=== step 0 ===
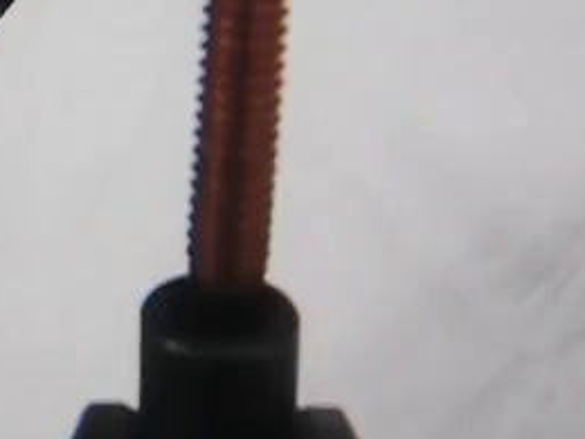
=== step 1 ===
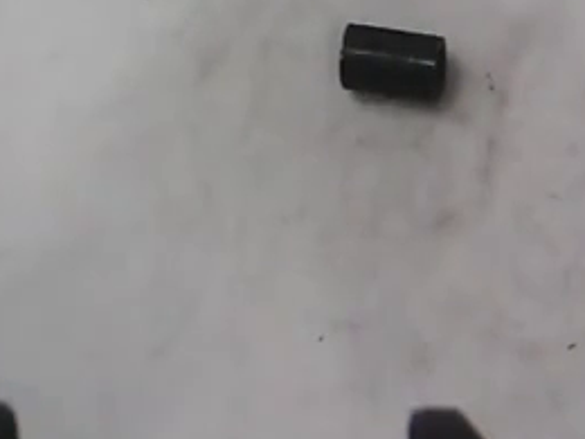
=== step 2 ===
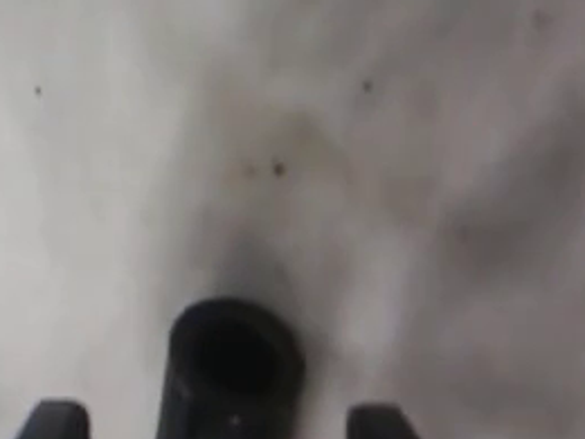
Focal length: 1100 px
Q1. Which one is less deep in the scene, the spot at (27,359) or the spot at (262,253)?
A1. the spot at (262,253)

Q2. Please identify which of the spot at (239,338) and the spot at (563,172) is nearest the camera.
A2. the spot at (563,172)

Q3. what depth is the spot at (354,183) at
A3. 12.5 cm

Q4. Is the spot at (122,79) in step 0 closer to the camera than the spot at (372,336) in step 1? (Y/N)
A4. N

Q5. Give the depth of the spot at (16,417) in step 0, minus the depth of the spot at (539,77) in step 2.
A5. 29.8 cm

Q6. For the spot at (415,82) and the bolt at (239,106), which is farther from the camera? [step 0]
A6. the spot at (415,82)

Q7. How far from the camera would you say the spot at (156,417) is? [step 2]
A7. 15.3 cm

